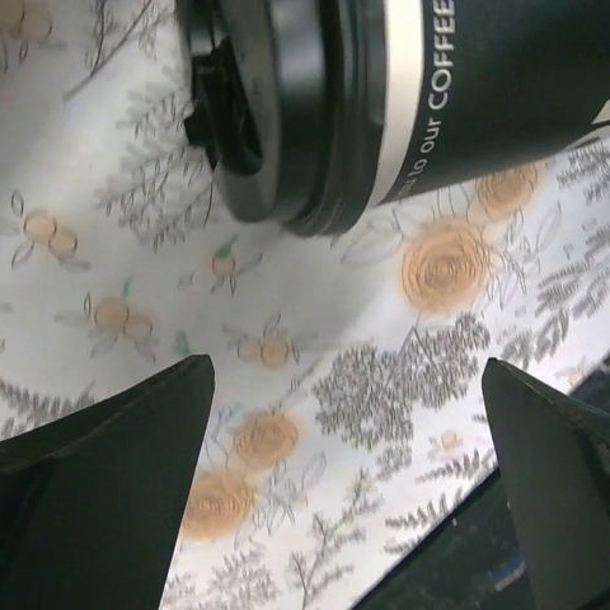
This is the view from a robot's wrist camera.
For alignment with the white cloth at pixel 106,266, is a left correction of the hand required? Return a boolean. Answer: true
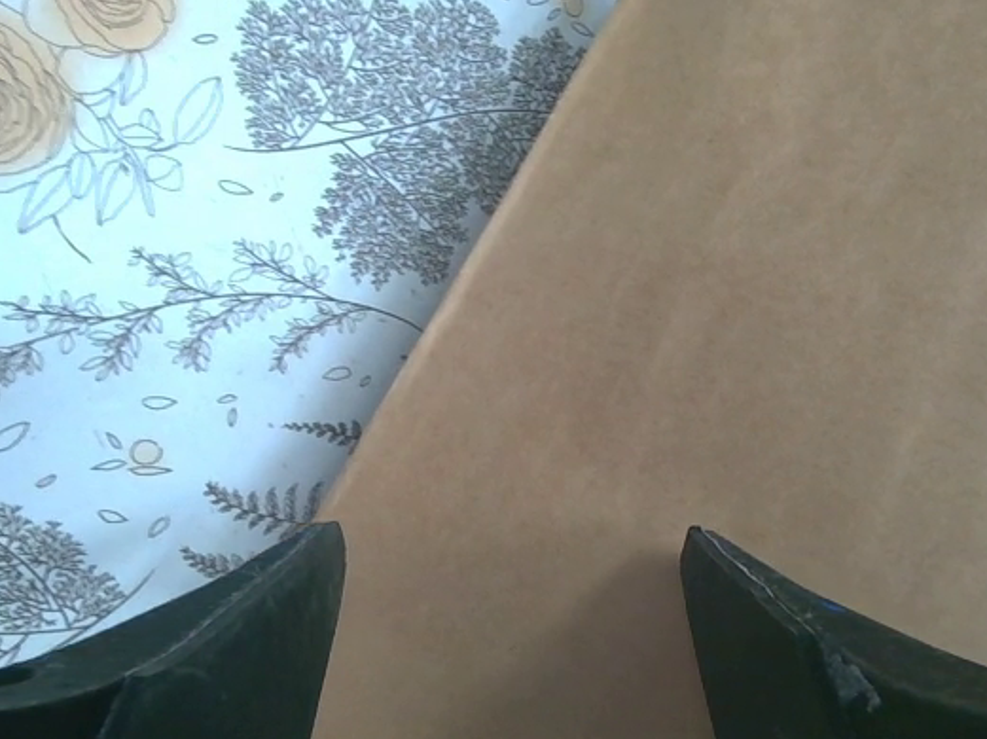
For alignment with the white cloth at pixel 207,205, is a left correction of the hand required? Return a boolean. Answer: true
